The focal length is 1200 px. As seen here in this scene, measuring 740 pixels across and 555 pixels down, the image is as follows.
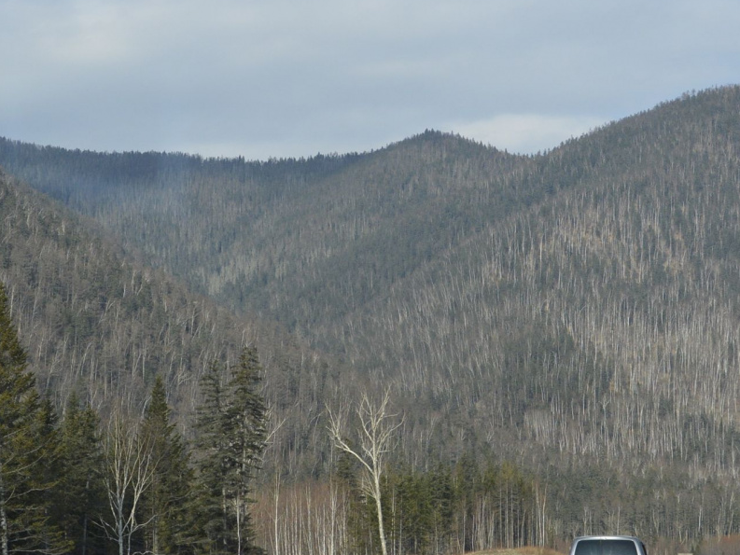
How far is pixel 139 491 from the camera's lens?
6147cm

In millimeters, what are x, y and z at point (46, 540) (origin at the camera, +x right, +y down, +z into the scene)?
(-15407, 12597, 58049)

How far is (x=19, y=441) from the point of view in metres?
53.2

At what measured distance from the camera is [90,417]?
70.4m

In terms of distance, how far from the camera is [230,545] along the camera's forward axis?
6995cm

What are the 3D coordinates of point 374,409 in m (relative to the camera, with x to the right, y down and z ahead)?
(0.24, 6.22, 56.46)

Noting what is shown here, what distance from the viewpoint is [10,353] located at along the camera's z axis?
5533 centimetres

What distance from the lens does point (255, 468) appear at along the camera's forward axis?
229 feet

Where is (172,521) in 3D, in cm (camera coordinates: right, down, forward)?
(-1142, 1419, 6992)

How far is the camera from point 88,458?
67.1 m

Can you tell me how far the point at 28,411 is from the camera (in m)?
54.5

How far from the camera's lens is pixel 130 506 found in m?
70.6
